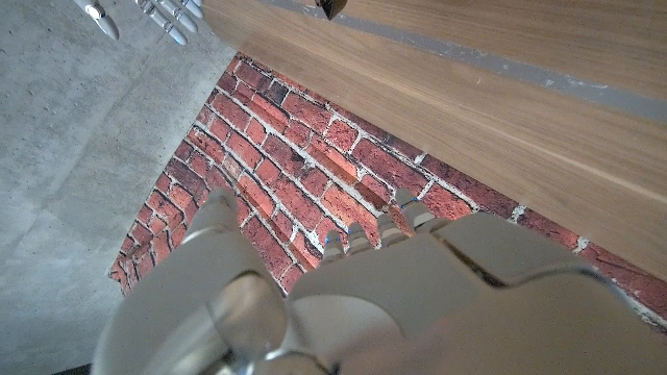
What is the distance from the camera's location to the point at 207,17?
2.406 ft

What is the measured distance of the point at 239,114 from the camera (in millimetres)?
798

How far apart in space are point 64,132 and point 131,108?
181 mm

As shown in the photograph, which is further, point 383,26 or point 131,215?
point 131,215

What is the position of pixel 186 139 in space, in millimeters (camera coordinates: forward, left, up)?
(891, 548, 193)

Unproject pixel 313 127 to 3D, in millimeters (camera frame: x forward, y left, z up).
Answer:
(648, 43, 170)

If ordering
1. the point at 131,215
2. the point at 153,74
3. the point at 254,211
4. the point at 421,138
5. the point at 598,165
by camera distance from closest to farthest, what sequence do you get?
the point at 598,165
the point at 421,138
the point at 254,211
the point at 153,74
the point at 131,215

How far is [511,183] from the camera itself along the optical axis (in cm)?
37.8

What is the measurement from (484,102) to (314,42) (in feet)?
0.991

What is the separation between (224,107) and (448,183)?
0.766 meters

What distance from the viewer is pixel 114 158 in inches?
31.68

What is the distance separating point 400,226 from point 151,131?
91.1cm

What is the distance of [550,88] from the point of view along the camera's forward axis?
210 millimetres

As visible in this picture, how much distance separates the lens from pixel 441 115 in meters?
0.350

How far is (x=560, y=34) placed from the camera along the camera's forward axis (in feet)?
0.573

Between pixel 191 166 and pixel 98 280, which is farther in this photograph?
pixel 98 280

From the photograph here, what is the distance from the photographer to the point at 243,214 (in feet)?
2.260

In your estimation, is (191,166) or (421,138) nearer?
(421,138)

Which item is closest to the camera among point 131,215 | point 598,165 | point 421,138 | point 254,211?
point 598,165

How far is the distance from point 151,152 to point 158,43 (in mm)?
351

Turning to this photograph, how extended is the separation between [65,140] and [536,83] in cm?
110.1

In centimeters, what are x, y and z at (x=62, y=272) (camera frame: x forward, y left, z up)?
(86.3, 99.1, -26.9)

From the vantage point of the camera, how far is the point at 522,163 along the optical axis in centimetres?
31.9
